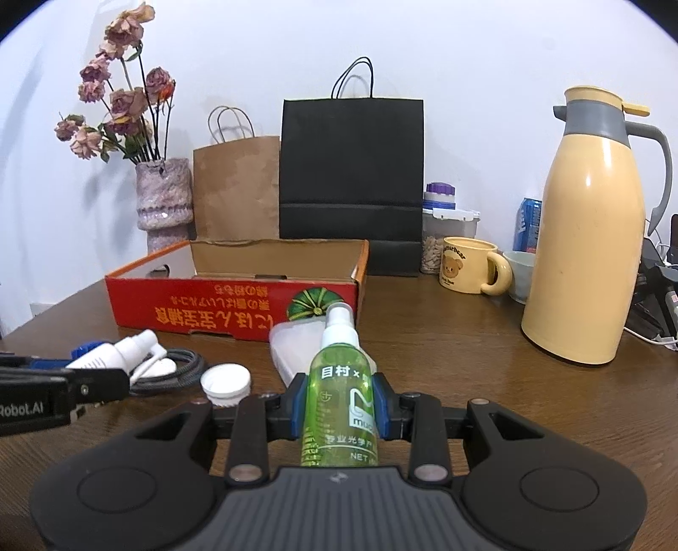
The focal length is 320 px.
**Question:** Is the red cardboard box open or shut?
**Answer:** Open

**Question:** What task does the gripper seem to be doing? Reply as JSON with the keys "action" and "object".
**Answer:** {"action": "gripping", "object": "green bottle"}

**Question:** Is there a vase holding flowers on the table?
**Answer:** Yes

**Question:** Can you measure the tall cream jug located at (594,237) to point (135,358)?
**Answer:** 16.1 inches

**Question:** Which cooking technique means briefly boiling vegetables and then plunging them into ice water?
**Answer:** Blanching

